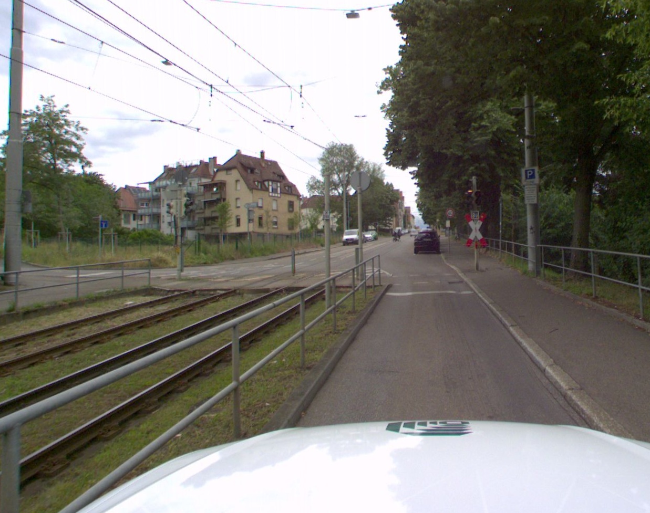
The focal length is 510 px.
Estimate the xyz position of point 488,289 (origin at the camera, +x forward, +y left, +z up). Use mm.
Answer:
(12354, -4202, -833)

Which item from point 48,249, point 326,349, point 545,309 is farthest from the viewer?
point 48,249

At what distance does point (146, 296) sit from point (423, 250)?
20.9m

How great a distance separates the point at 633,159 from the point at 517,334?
1013cm

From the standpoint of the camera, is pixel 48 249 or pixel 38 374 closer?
pixel 38 374

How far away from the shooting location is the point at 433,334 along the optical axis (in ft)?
24.6

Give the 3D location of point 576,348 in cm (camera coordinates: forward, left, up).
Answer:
(574, -305, -111)

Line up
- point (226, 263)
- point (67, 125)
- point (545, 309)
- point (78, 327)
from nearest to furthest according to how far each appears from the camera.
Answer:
point (545, 309), point (78, 327), point (226, 263), point (67, 125)

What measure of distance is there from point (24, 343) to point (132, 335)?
1.83 meters

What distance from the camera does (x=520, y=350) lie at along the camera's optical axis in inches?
249

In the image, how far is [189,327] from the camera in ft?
35.9

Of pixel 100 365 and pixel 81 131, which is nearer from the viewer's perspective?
pixel 100 365

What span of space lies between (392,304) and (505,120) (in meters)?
15.1

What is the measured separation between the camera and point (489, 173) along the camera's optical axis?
24.7m

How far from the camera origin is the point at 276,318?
12.4 metres

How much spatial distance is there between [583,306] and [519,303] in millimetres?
1304

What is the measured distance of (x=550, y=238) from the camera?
19.9 m

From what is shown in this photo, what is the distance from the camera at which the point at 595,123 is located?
10082 mm

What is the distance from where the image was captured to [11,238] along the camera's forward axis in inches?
713

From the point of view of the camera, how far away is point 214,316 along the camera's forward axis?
1339 cm

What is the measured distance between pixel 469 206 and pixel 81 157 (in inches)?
1711

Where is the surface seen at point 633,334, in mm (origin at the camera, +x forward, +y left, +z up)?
(6065, -4030, -1028)

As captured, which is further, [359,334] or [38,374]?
[38,374]
